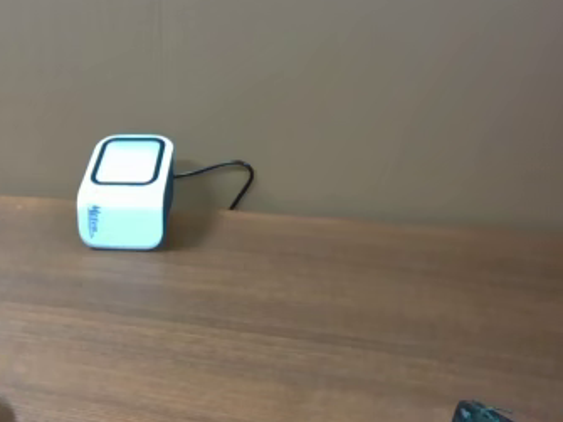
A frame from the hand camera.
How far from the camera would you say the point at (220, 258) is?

~53.8 centimeters

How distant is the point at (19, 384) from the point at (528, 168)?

~53.1 centimeters

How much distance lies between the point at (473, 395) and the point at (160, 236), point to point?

~30.7 centimeters

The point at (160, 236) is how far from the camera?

~53.7 centimeters

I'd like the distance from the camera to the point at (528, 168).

~61.5 centimeters

